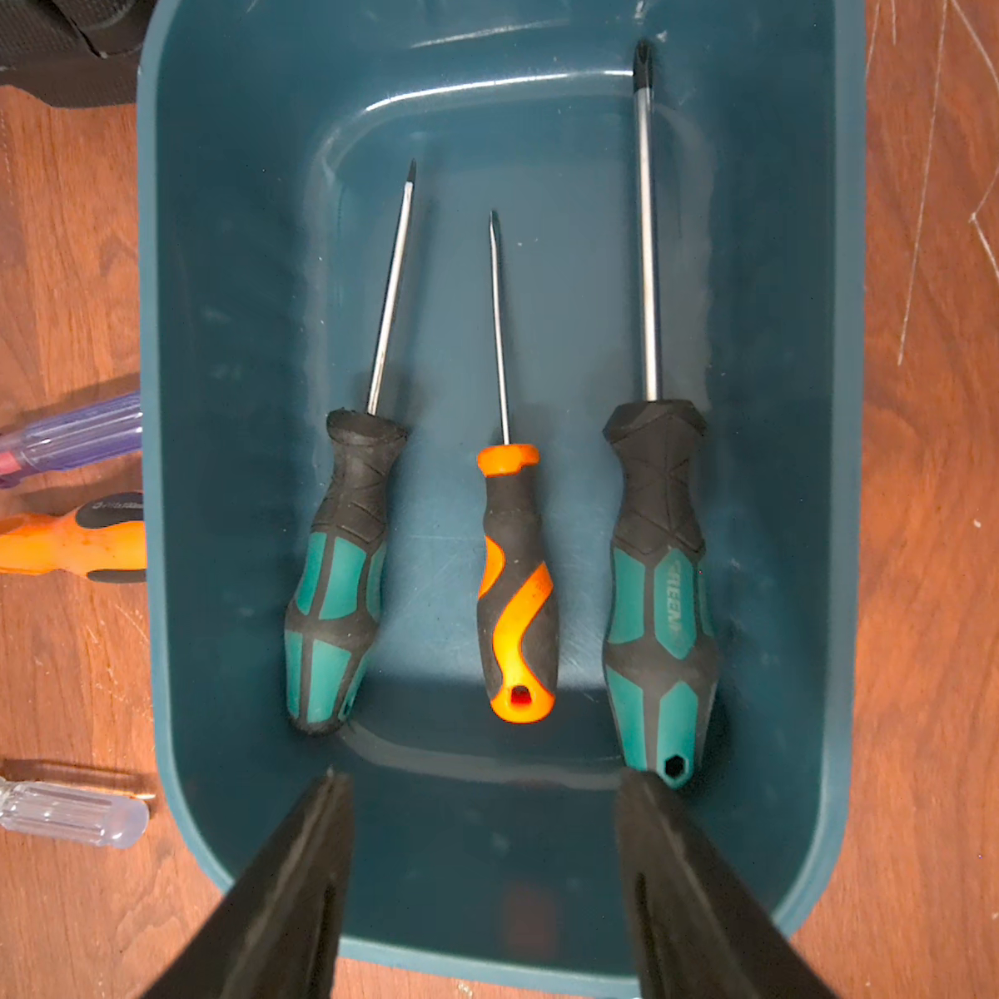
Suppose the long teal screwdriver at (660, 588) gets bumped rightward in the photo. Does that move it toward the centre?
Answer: No
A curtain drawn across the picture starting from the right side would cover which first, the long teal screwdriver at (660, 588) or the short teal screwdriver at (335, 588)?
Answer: The long teal screwdriver
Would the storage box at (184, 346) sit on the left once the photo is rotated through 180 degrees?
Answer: No
